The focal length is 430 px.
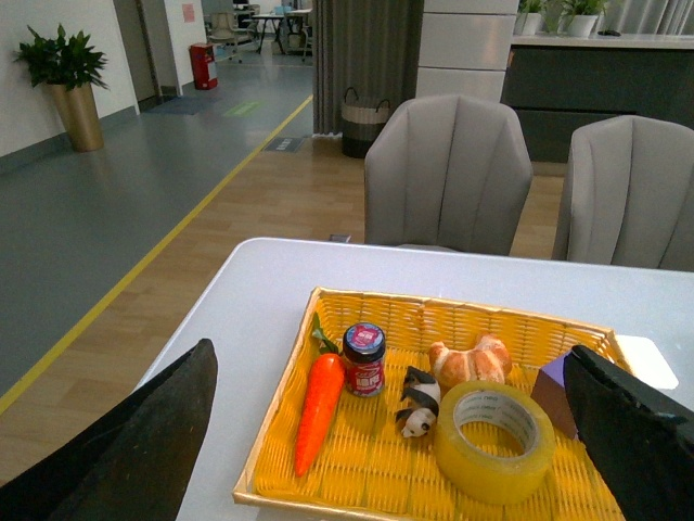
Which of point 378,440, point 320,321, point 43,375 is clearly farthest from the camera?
point 43,375

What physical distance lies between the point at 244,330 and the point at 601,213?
0.81 m

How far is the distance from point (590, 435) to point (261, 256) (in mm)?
752

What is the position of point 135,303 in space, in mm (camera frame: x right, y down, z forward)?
(-913, 160, 1862)

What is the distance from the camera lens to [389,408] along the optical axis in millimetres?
493

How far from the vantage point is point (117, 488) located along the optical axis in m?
0.07

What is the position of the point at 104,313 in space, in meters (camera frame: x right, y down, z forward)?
(-1.014, 0.196, 1.804)

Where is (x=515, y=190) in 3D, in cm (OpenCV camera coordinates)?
(38.4, -17.2, 97.7)

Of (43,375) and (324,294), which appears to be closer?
(324,294)

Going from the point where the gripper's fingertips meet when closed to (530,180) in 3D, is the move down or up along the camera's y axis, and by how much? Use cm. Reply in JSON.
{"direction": "up", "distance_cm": 21.4}

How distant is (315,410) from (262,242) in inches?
18.18

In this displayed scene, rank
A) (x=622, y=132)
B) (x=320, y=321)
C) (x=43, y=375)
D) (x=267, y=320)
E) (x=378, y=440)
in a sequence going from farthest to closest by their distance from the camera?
(x=43, y=375) > (x=622, y=132) > (x=267, y=320) > (x=320, y=321) > (x=378, y=440)

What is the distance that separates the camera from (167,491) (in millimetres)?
79

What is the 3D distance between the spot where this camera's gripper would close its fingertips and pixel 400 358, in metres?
0.47

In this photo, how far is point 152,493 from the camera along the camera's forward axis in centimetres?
7.4

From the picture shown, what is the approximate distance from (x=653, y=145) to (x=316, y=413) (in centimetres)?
94.6

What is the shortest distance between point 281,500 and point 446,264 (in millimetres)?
545

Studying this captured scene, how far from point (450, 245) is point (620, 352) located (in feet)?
2.02

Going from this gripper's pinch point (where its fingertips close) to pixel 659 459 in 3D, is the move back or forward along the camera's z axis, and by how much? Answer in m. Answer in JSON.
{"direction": "back", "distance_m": 0.030}

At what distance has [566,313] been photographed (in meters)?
0.67

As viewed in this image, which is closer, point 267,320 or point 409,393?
point 409,393

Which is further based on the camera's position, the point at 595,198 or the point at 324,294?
the point at 595,198

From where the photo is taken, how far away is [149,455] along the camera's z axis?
7.2 cm

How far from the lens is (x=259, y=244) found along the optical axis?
2.781ft

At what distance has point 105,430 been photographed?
0.228 feet

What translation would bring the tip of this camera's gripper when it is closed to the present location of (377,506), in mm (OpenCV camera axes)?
(20, 200, 296)

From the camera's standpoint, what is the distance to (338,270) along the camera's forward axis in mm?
774
